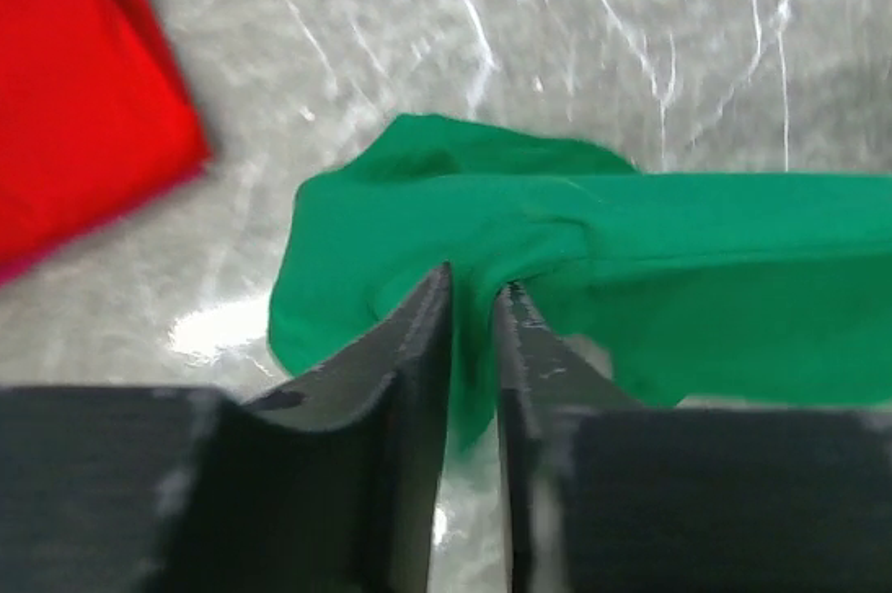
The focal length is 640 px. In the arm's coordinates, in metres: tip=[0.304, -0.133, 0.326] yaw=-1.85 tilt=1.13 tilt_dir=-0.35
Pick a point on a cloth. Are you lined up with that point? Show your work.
Cloth: pixel (88, 122)
Going straight down, the gripper lands at: (427, 340)
Error right in the image ≈ -0.220 m
Error up in the image ≈ 0.128 m
Image right, in the arm's axes = (cos(yaw), sin(yaw)) = (cos(-1.85), sin(-1.85)) = (-0.276, -0.961)
Image up, in the arm's axes = (-sin(yaw), cos(yaw)) = (0.961, -0.276)
Move = error right * image right + error up * image up = -0.220 * (-0.276, -0.961) + 0.128 * (0.961, -0.276) = (0.184, 0.176) m
Target = tip + move = (0.304, -0.133) + (0.184, 0.176) = (0.488, 0.043) m
Length of the move = sqrt(0.184^2 + 0.176^2) = 0.255 m
Lined up (within 0.02 m)? 0.255 >= 0.02, so no
